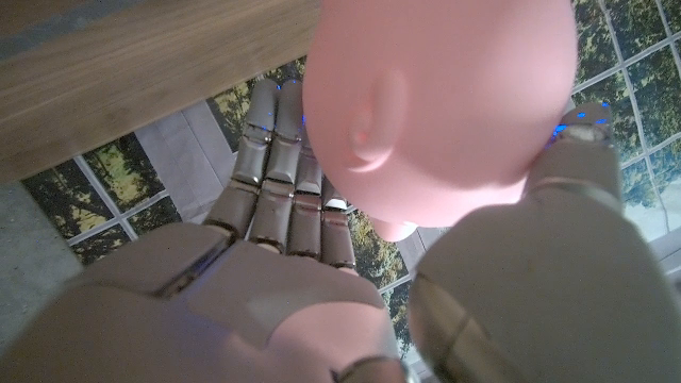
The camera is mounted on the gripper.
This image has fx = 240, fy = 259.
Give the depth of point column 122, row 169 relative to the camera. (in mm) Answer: 474
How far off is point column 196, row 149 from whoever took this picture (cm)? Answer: 47.3
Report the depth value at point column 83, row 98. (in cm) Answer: 30.2
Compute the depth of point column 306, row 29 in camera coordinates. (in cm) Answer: 38.3
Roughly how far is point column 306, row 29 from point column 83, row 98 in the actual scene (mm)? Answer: 313
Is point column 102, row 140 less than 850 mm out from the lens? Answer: yes
